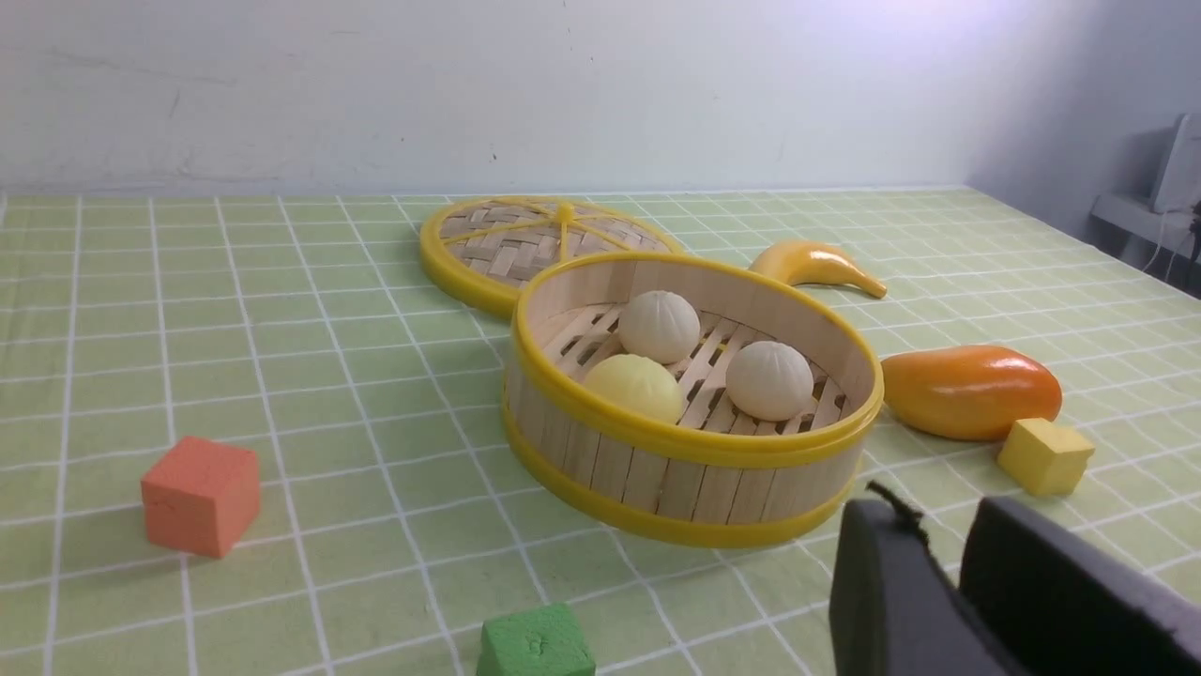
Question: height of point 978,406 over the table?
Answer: Its height is 3.4 centimeters.

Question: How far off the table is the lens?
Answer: The camera is at 28.7 centimeters.

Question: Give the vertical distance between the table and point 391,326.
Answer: Its height is 0.0 centimeters.

